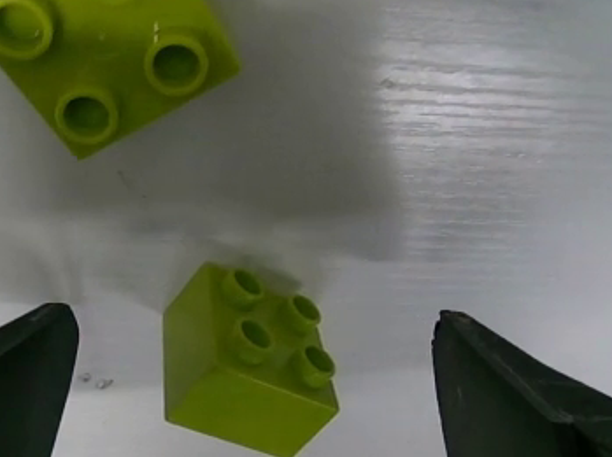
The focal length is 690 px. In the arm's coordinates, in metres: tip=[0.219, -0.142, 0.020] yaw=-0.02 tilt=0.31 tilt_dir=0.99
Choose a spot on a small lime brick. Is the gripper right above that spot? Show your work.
Small lime brick: pixel (248, 363)
Going straight down, the gripper lands at: (245, 323)
Gap right in the picture: about -0.001 m
Gap up in the picture: about 0.003 m
Picture right, in the arm's axes = (cos(yaw), sin(yaw)) = (cos(-0.02), sin(-0.02)) = (1.000, -0.020)
Picture up, in the arm's axes = (-sin(yaw), cos(yaw)) = (0.020, 1.000)
Move = gap right * picture right + gap up * picture up = -0.001 * (1.000, -0.020) + 0.003 * (0.020, 1.000) = (-0.001, 0.003) m
Goal = tip + move = (0.219, -0.142) + (-0.001, 0.003) = (0.218, -0.139) m
Length of the move = sqrt((-0.001)^2 + 0.003^2) = 0.003 m
Lined up (within 0.02 m)? 0.003 < 0.02, so yes
